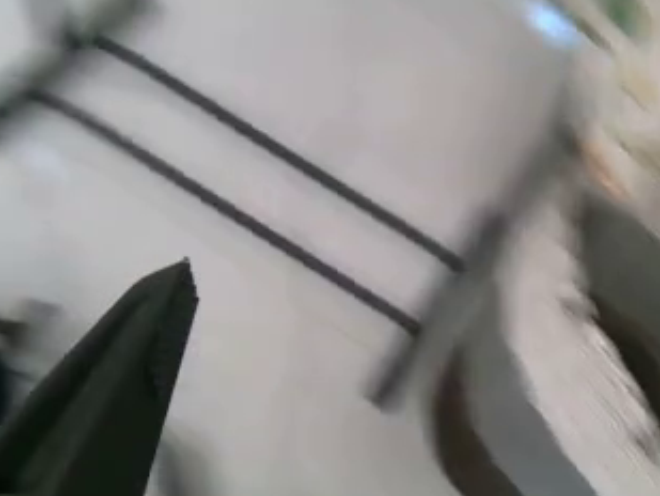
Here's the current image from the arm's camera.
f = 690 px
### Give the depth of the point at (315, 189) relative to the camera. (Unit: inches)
45.5 in

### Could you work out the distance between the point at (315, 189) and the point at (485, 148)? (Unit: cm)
33.6 cm

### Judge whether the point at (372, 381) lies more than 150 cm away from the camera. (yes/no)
no

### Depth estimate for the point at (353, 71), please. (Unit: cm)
128.2 cm

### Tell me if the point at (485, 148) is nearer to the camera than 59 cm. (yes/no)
no

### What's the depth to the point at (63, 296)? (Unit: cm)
100.8 cm

